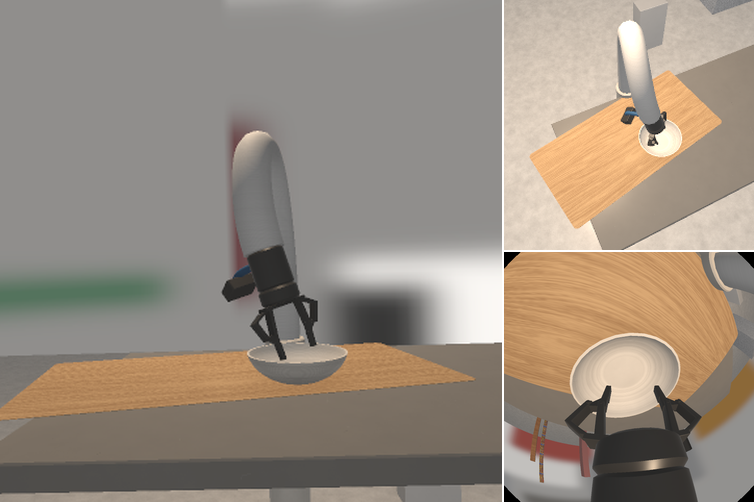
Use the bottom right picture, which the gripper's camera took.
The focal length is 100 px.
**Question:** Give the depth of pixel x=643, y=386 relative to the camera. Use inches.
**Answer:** Roughly 7.7 inches from the viewpoint.

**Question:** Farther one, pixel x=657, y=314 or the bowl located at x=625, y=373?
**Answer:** The farther one is the bowl located at x=625, y=373.

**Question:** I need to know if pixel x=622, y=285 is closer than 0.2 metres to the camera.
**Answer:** Yes

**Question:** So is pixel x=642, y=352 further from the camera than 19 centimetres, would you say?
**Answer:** No

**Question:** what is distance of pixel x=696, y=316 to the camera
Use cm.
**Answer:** The camera is 12.6 centimetres from pixel x=696, y=316.

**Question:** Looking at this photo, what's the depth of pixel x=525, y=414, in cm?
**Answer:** Around 138.8 centimetres.

